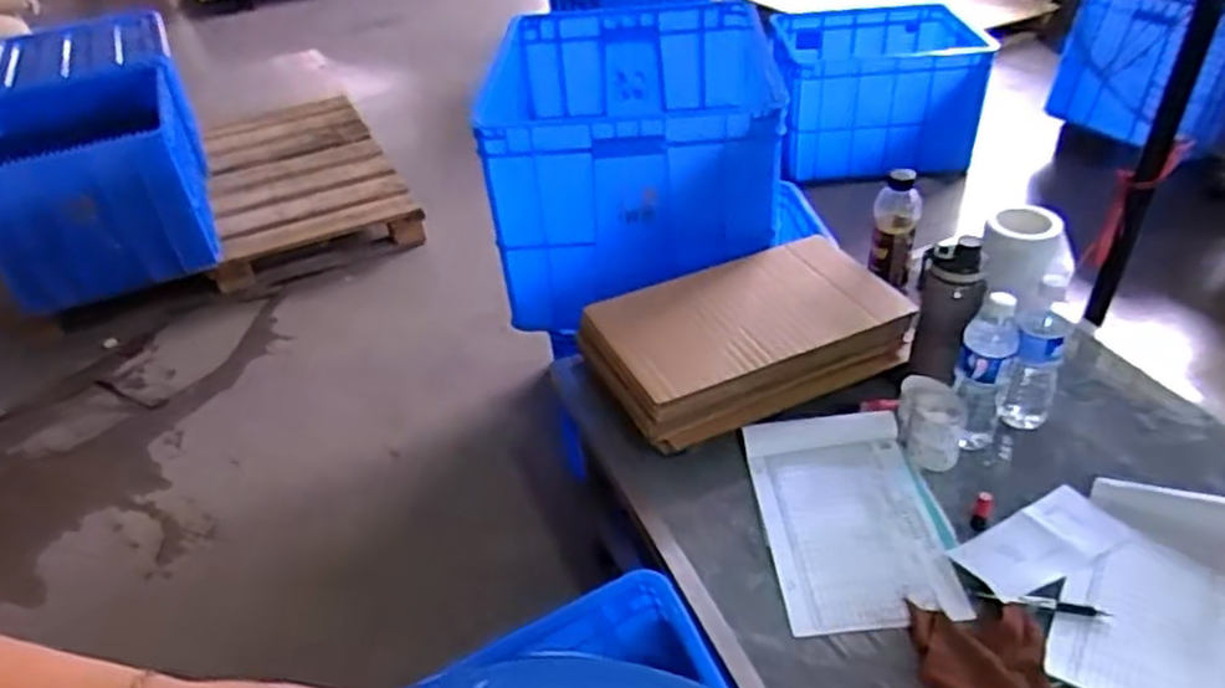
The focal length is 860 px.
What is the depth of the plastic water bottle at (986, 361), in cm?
108.1
